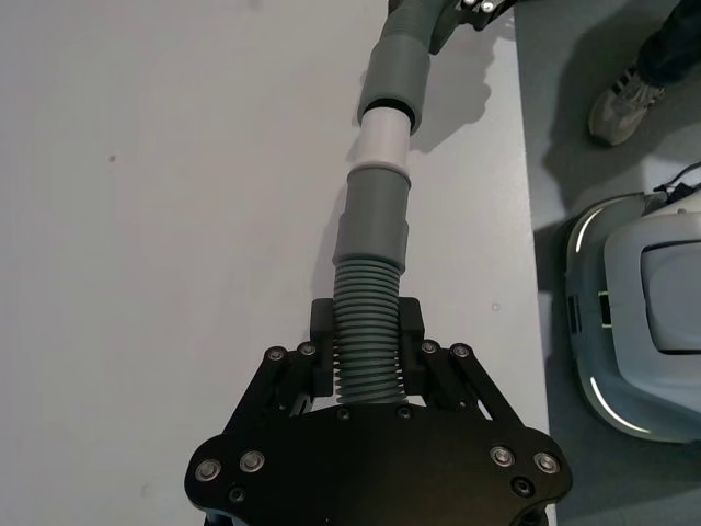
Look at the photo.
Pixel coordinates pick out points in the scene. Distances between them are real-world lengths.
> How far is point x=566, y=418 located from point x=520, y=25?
88.1 centimetres.
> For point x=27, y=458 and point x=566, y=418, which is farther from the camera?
Point x=566, y=418.
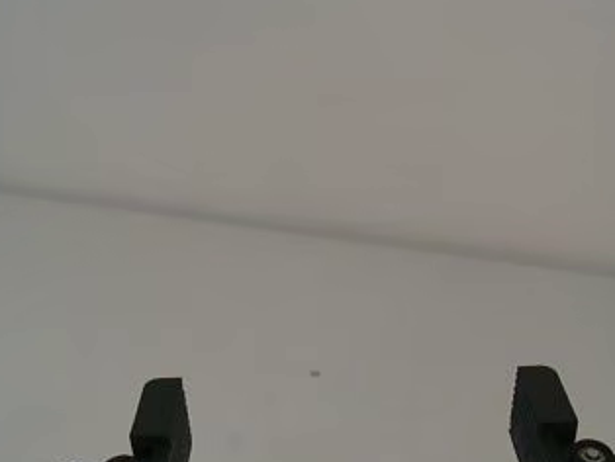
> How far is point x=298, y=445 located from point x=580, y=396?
15.6 centimetres.
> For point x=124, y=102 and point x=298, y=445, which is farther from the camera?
Point x=124, y=102.
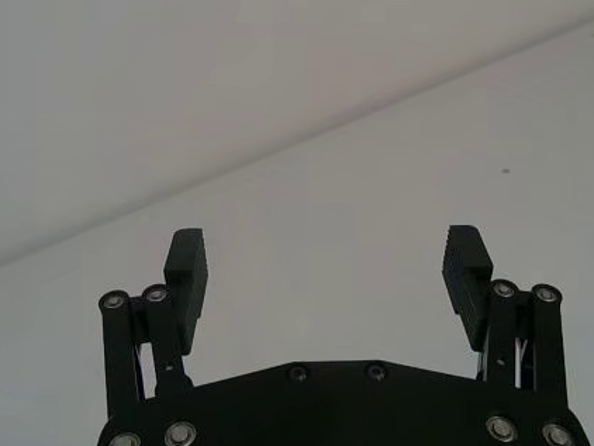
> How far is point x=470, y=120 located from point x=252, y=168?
19.7 centimetres.
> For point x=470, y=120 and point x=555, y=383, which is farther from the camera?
Point x=470, y=120.
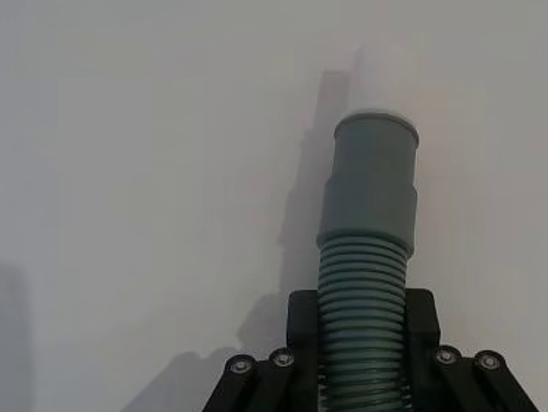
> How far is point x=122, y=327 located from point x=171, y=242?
2.9 centimetres.
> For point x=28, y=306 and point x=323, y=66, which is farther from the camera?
Point x=323, y=66.
